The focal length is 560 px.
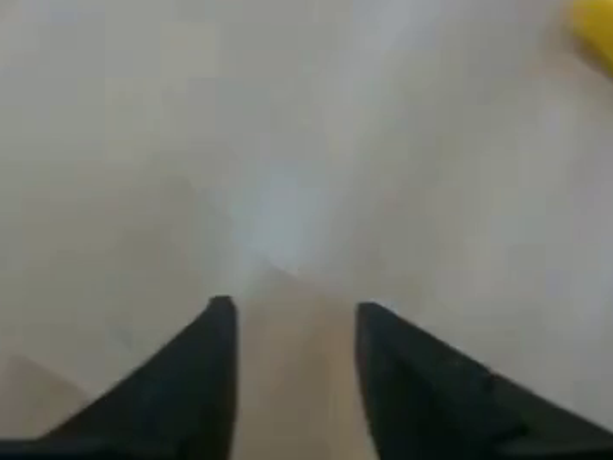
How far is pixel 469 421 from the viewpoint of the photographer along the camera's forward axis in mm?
65

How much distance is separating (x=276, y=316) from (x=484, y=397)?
106mm

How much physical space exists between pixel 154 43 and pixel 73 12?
26mm

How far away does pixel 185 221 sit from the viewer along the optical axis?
0.168 m

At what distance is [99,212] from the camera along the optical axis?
162 mm

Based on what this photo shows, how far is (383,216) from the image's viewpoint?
0.595 ft

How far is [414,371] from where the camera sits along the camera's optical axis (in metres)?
0.078

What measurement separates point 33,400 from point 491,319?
14.4cm

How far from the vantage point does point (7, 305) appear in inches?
6.08

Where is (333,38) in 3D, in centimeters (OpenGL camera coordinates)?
(0.8, 6.2, -18.2)

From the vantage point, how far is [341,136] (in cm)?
18.0

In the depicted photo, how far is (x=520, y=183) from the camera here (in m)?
0.193

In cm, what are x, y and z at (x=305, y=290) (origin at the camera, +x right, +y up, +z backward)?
(-0.1, -1.9, -17.4)

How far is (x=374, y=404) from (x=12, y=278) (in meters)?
0.115

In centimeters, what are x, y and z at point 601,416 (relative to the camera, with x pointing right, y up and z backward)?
(9.6, -6.1, -19.3)

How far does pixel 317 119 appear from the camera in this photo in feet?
0.587

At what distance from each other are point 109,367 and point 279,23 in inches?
4.70
